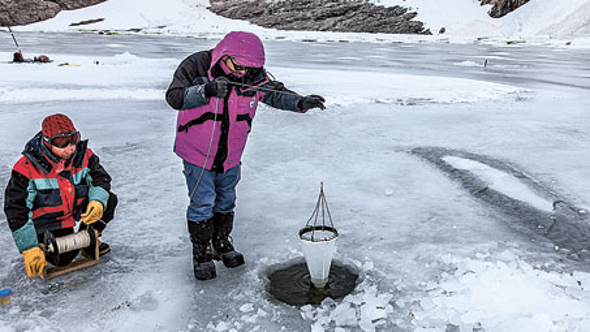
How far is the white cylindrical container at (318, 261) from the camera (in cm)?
279.9
